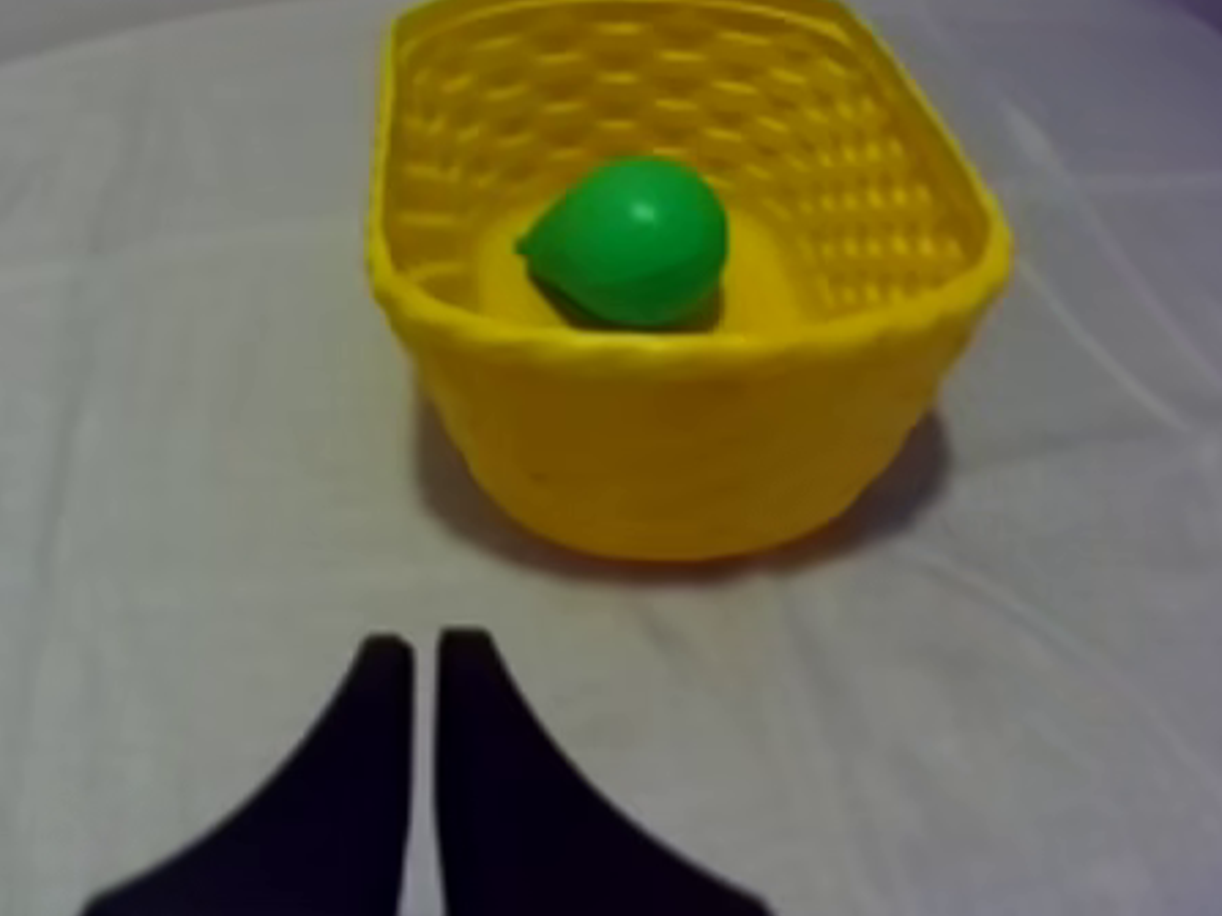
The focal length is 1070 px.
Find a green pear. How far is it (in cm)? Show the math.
Pixel: (630, 236)
Endpoints: (577, 308), (704, 181)
Apparent size = sqrt((704 - 577)^2 + (308 - 181)^2) = 180 px
True size: about 6.6 cm
Depth = focal length * true size / apparent size = 1070 * 6.6 / 180 = 39.2 cm
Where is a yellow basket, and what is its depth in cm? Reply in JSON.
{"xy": [693, 466], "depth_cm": 27.1}
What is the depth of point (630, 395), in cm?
24.9
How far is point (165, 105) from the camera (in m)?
0.53
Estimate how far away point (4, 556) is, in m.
0.33
